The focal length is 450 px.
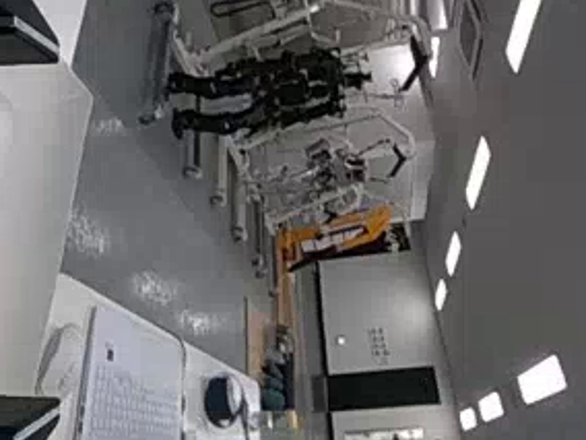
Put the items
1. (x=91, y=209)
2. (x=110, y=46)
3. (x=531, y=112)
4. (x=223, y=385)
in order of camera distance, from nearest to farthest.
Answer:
1. (x=223, y=385)
2. (x=91, y=209)
3. (x=110, y=46)
4. (x=531, y=112)

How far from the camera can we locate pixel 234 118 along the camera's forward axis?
9.953 ft

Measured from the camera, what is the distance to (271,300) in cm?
527.2

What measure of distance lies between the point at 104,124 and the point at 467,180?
4868 millimetres

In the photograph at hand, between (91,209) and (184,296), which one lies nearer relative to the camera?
(91,209)

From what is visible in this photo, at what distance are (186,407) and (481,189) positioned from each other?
5071mm

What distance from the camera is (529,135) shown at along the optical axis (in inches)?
155.37

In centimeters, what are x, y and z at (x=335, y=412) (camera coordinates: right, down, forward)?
(76.0, 350.2, 811.8)

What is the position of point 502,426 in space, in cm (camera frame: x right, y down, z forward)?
(259.4, 256.9, 558.4)

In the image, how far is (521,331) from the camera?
15.402 feet

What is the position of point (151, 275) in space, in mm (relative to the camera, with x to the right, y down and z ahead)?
(-797, 314, 2485)

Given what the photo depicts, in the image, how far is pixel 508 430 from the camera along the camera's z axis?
5366 mm

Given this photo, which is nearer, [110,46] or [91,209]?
[91,209]

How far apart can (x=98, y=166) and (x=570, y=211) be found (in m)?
3.296

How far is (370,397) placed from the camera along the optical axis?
812.4cm

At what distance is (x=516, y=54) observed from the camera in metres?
3.843

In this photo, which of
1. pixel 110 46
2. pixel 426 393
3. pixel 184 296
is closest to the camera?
pixel 110 46

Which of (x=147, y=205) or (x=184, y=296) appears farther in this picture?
(x=184, y=296)

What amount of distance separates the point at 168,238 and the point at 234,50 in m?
2.018

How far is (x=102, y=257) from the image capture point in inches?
80.89

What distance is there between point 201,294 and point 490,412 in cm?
474.6

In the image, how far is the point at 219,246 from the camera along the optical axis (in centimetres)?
372.7

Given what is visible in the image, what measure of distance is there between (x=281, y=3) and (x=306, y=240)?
369.1 centimetres
